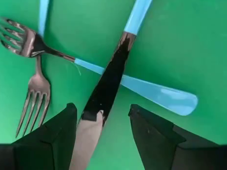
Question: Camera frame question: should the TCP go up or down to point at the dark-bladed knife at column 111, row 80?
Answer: up

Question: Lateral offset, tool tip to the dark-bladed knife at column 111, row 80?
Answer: right 4 mm

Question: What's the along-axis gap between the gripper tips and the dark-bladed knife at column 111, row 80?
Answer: approx. 9 mm

